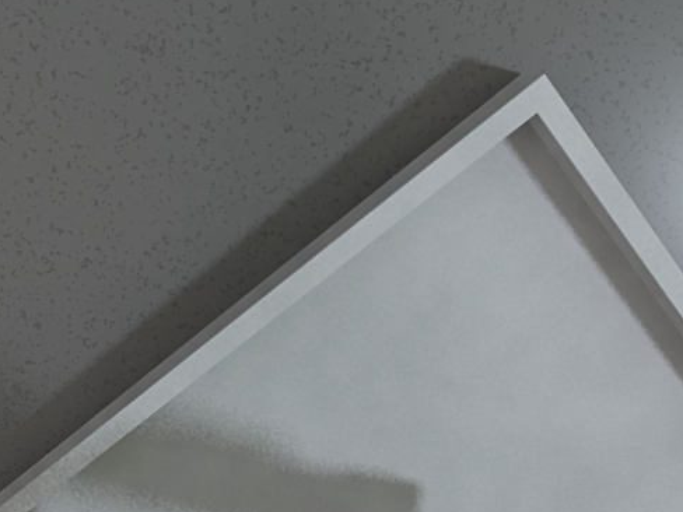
Is the tray near (420, 417) more than 6.2cm from where the picture was taken?
yes
what depth is pixel (30, 379) at
Answer in centimeters. No need to be exact. Reply in plain English.
Its depth is about 15cm.
Estimate the true distance between pixel (206, 318) and pixel (30, 379). Answer in centimeters. No need to be exact. Reply in plain English.
I get 5cm.
